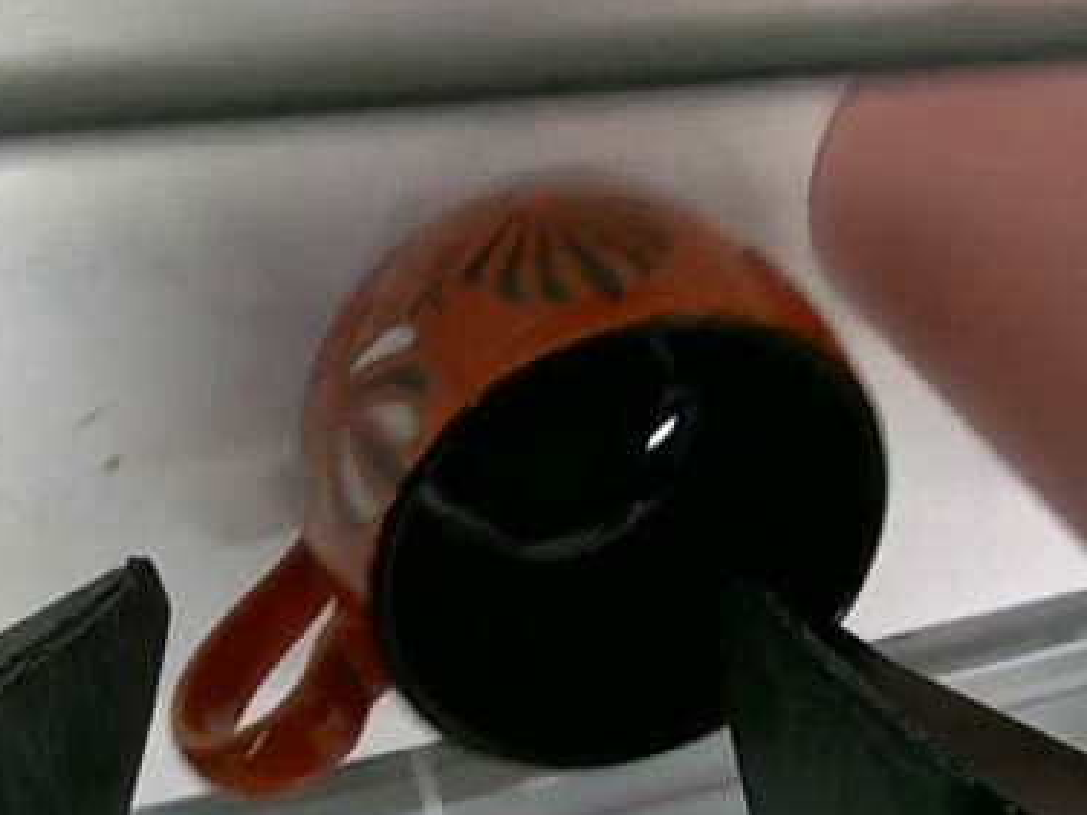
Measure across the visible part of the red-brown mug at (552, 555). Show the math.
True span ≈ 7.9 cm
Opposite edges: (472, 746), (696, 216)
Span in pixels = √((696 − 472)² + (746 − 216)²) = 575 px
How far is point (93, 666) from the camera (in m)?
0.12
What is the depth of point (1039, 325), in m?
0.14
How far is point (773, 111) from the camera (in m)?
0.19
